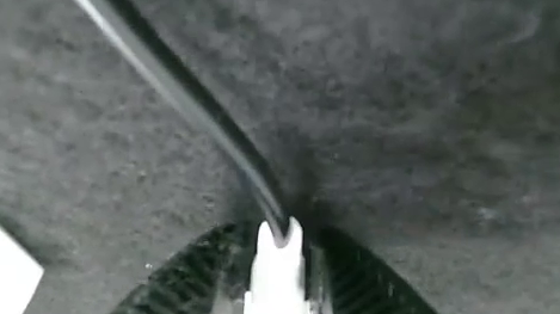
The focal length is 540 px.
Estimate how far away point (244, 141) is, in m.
0.09
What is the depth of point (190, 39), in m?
0.08
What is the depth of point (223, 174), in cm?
10.7
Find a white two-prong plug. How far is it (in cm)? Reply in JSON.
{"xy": [275, 301], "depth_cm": 11.5}
